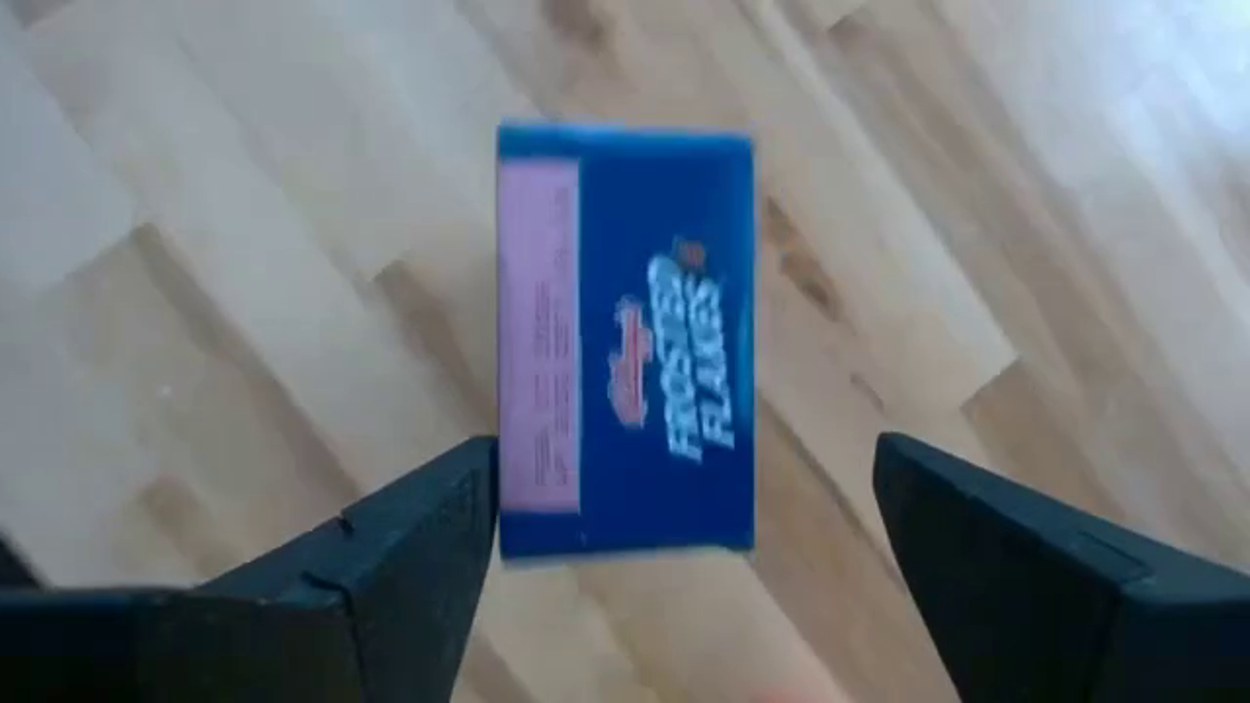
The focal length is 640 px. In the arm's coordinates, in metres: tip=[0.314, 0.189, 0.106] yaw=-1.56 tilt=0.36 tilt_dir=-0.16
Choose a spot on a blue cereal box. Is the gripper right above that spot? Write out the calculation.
Blue cereal box: at (627, 202)
Where the gripper would land: (699, 458)
Gap right in the picture ≈ -0.013 m
Gap up in the picture ≈ 0.042 m
Picture right, in the arm's axes = (cos(yaw), sin(yaw)) = (cos(-1.56), sin(-1.56)) = (0.011, -1.000)
Picture up, in the arm's axes = (-sin(yaw), cos(yaw)) = (1.000, 0.011)
Move = gap right × picture right + gap up × picture up = -0.013 × (0.011, -1.000) + 0.042 × (1.000, 0.011) = (0.042, 0.013) m
Target = tip + move = (0.314, 0.189) + (0.042, 0.013) = (0.356, 0.202) m
Distance to move = √(0.042² + 0.013²) = 0.044 m
Lined up (within 0.02 m)? 0.044 ≥ 0.02, so no
